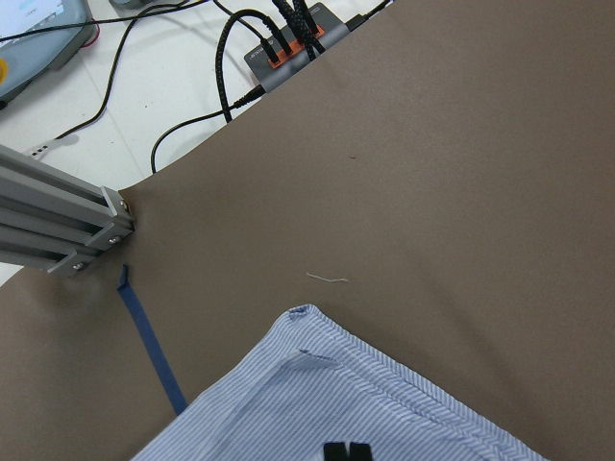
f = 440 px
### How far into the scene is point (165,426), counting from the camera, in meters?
about 0.290 m

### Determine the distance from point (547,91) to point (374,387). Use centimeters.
about 21.0 cm

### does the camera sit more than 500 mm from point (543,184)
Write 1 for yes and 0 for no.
0

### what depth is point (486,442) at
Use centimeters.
about 22.8 cm

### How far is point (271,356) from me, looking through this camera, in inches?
about 10.5 in

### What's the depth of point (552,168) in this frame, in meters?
about 0.267 m

